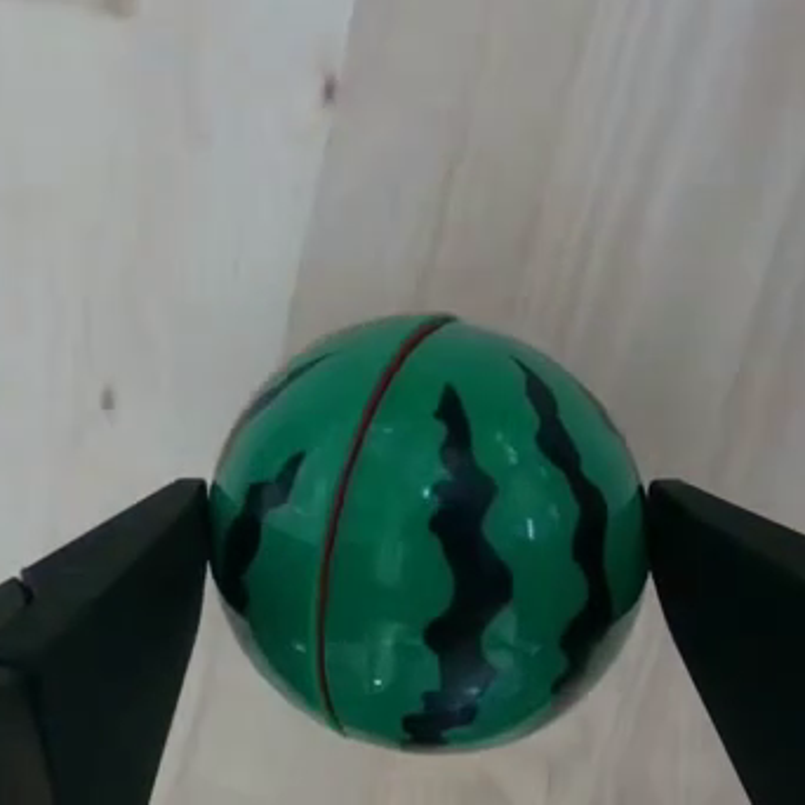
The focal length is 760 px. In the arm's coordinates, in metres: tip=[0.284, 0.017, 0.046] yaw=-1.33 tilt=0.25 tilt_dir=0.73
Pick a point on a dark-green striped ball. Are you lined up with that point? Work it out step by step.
Dark-green striped ball: pixel (429, 530)
Where the gripper would land: (438, 521)
Error right in the image ≈ 0.000 m
Error up in the image ≈ 0.005 m
Image right, in the arm's axes = (cos(yaw), sin(yaw)) = (cos(-1.33), sin(-1.33)) = (0.238, -0.971)
Image up, in the arm's axes = (-sin(yaw), cos(yaw)) = (0.971, 0.238)
Move = error right * image right + error up * image up = 0.000 * (0.238, -0.971) + 0.005 * (0.971, 0.238) = (0.005, 0.001) m
Goal = tip + move = (0.284, 0.017) + (0.005, 0.001) = (0.289, 0.018) m
Length of the move = sqrt(0.005^2 + 0.001^2) = 0.005 m
Lined up (within 0.02 m)? 0.005 < 0.02, so yes
